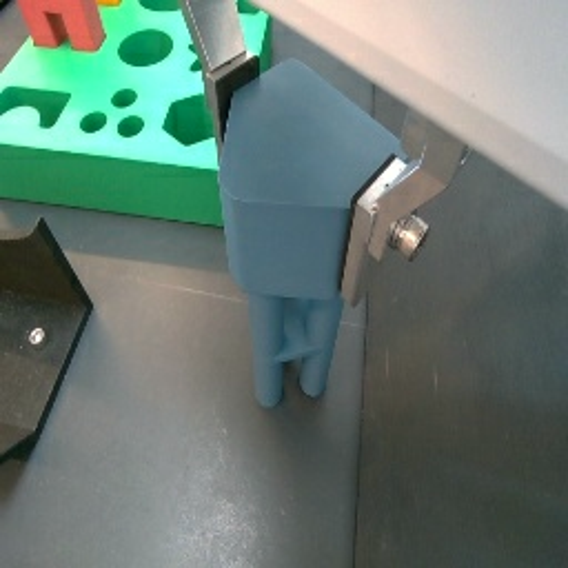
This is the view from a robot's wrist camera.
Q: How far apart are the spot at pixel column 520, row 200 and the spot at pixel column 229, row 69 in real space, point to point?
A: 17.4 cm
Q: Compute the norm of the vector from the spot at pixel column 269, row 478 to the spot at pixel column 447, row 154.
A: 17.7 cm
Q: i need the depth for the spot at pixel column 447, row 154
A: 9.2 cm
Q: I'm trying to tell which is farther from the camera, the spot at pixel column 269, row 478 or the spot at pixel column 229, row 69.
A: The spot at pixel column 269, row 478
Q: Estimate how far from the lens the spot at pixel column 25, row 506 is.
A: 20.5 cm
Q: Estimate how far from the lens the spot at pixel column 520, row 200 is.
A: 20.0 cm
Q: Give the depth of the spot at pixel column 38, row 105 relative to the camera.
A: 31.1 cm
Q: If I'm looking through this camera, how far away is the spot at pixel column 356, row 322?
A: 26.4 cm
